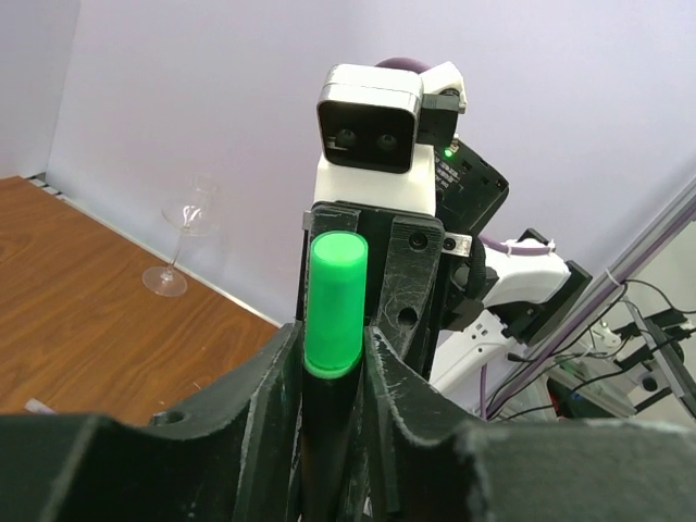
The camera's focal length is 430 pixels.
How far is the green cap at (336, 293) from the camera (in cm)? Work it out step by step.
True size: about 4.1 cm
Edges: (331, 378), (340, 231)
Apparent size = sqrt((340 - 331)^2 + (378 - 231)^2) = 147 px
Depth = focal length * true size / apparent size = 430 * 4.1 / 147 = 12.0 cm
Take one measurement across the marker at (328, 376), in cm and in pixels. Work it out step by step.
True size: about 1.6 cm
Edges: (303, 375), (358, 378)
Apparent size = sqrt((358 - 303)^2 + (378 - 375)^2) = 55 px
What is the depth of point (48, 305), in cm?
61.8
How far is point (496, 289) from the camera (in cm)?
40.9
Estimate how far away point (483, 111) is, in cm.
67.5
